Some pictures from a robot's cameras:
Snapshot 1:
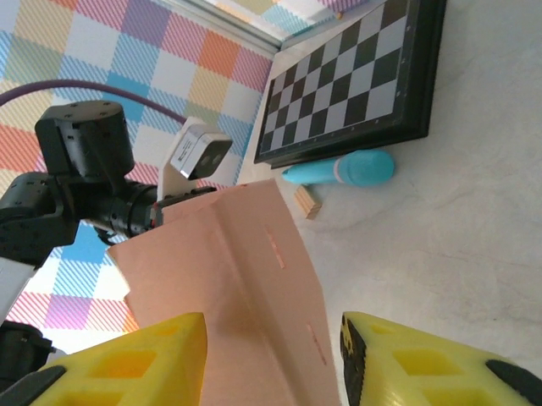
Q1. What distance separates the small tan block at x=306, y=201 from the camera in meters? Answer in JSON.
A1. {"value_m": 0.517}

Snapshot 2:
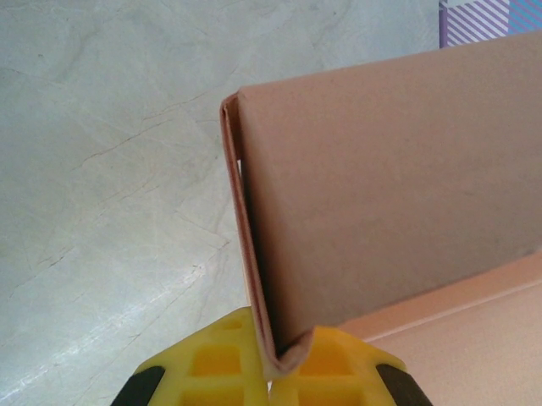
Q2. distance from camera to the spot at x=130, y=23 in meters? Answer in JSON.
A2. {"value_m": 0.203}

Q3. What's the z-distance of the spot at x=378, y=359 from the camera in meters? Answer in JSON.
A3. {"value_m": 0.064}

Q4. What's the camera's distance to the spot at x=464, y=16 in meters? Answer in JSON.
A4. {"value_m": 0.554}

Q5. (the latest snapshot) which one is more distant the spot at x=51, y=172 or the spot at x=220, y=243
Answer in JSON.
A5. {"value": "spot at x=220, y=243"}

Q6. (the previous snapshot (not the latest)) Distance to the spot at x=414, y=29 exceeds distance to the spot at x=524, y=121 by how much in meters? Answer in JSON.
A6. {"value_m": 0.081}

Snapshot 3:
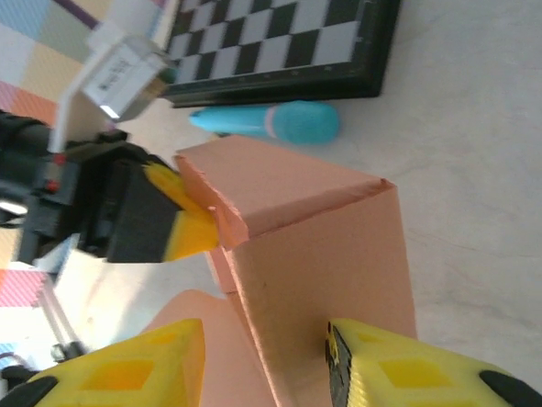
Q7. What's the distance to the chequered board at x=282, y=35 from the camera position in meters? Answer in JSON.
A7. {"value_m": 0.396}

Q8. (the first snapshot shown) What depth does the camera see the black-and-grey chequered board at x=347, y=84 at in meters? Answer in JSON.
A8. {"value_m": 0.447}

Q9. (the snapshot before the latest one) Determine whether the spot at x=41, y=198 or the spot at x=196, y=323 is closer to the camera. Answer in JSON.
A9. {"value": "spot at x=41, y=198"}

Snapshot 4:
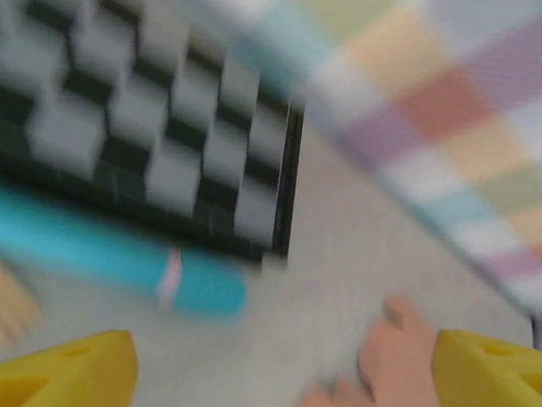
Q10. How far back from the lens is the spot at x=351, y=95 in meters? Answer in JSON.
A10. {"value_m": 0.484}

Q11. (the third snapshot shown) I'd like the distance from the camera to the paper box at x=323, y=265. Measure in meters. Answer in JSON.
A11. {"value_m": 0.097}

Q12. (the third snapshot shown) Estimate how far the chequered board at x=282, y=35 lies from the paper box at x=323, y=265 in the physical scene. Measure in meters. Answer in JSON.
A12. {"value_m": 0.361}

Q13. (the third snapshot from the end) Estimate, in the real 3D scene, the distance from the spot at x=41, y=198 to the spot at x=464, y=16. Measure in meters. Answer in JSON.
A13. {"value_m": 0.668}

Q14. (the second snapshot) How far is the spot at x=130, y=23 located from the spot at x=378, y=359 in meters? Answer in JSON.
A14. {"value_m": 0.225}

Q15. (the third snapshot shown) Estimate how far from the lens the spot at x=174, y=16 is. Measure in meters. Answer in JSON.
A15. {"value_m": 0.560}

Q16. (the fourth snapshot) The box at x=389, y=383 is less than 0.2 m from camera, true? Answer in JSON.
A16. {"value": false}

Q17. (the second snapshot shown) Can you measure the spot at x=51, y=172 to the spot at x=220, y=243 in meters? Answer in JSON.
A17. {"value_m": 0.133}

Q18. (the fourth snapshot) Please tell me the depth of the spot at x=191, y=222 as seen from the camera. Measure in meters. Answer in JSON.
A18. {"value_m": 0.315}

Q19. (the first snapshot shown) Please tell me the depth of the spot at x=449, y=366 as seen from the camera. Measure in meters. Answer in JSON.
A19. {"value_m": 0.065}

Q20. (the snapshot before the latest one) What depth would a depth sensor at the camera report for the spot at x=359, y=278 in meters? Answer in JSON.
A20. {"value_m": 0.103}

